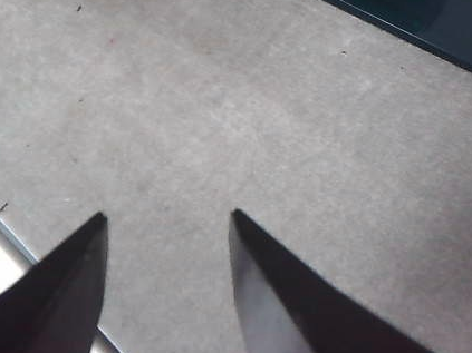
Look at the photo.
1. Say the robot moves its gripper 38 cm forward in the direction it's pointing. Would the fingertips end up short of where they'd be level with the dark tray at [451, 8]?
no
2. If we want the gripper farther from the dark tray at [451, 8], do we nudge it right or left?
left
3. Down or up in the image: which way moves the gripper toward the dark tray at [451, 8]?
up
